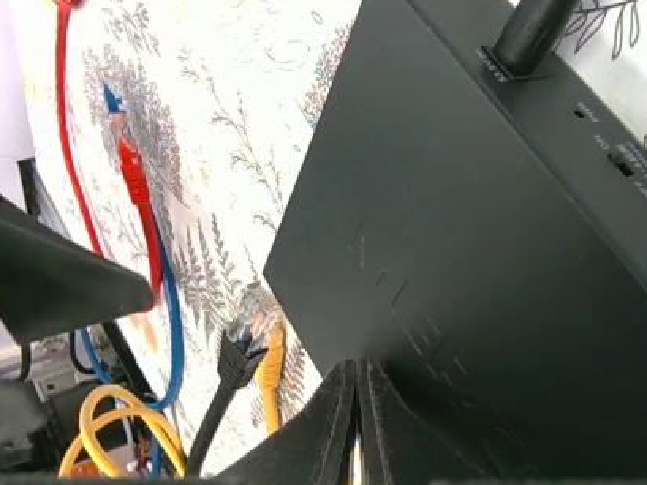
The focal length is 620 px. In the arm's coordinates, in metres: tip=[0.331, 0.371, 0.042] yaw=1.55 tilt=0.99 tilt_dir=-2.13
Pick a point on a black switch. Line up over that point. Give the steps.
Black switch: pixel (522, 256)
Where the gripper would land: (446, 338)
Error right in the image: about 0.042 m
Error up in the image: about 0.042 m
Image right, in the arm's axes = (cos(yaw), sin(yaw)) = (cos(1.55), sin(1.55)) = (0.021, 1.000)
Image up, in the arm's axes = (-sin(yaw), cos(yaw)) = (-1.000, 0.021)
Move = error right * image right + error up * image up = 0.042 * (0.021, 1.000) + 0.042 * (-1.000, 0.021) = (-0.041, 0.043) m
Goal = tip + move = (0.331, 0.371) + (-0.041, 0.043) = (0.290, 0.414) m
Distance to move = sqrt((-0.041)^2 + 0.043^2) = 0.059 m
Lined up before the move (within 0.02 m)? 0.059 >= 0.02, so no
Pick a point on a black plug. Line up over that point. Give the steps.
Black plug: pixel (239, 357)
Where the gripper would land: (446, 338)
Error right in the image: about -0.100 m
Error up in the image: about -0.049 m
Image right, in the arm's axes = (cos(yaw), sin(yaw)) = (cos(1.55), sin(1.55)) = (0.021, 1.000)
Image up, in the arm's axes = (-sin(yaw), cos(yaw)) = (-1.000, 0.021)
Move = error right * image right + error up * image up = -0.100 * (0.021, 1.000) + (-0.049) * (-1.000, 0.021) = (0.047, -0.101) m
Goal = tip + move = (0.331, 0.371) + (0.047, -0.101) = (0.378, 0.270) m
Distance to move = sqrt(0.047^2 + (-0.101)^2) = 0.111 m
Lined up before the move (within 0.02 m)? 0.111 >= 0.02, so no
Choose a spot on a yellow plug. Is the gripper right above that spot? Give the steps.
Yellow plug: pixel (272, 357)
Where the gripper would land: (446, 338)
Error right in the image: about -0.090 m
Error up in the image: about -0.047 m
Image right, in the arm's axes = (cos(yaw), sin(yaw)) = (cos(1.55), sin(1.55)) = (0.021, 1.000)
Image up, in the arm's axes = (-sin(yaw), cos(yaw)) = (-1.000, 0.021)
Move = error right * image right + error up * image up = -0.090 * (0.021, 1.000) + (-0.047) * (-1.000, 0.021) = (0.045, -0.091) m
Goal = tip + move = (0.331, 0.371) + (0.045, -0.091) = (0.376, 0.280) m
Distance to move = sqrt(0.045^2 + (-0.091)^2) = 0.102 m
Lined up (within 0.02 m)? 0.102 >= 0.02, so no
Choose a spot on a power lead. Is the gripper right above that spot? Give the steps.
Power lead: pixel (554, 2)
Where the gripper would land: (446, 338)
Error right in the image: about 0.035 m
Error up in the image: about 0.081 m
Image right, in the arm's axes = (cos(yaw), sin(yaw)) = (cos(1.55), sin(1.55)) = (0.021, 1.000)
Image up, in the arm's axes = (-sin(yaw), cos(yaw)) = (-1.000, 0.021)
Move = error right * image right + error up * image up = 0.035 * (0.021, 1.000) + 0.081 * (-1.000, 0.021) = (-0.080, 0.037) m
Goal = tip + move = (0.331, 0.371) + (-0.080, 0.037) = (0.251, 0.408) m
Distance to move = sqrt((-0.080)^2 + 0.037^2) = 0.088 m
Lined up (within 0.02 m)? 0.088 >= 0.02, so no
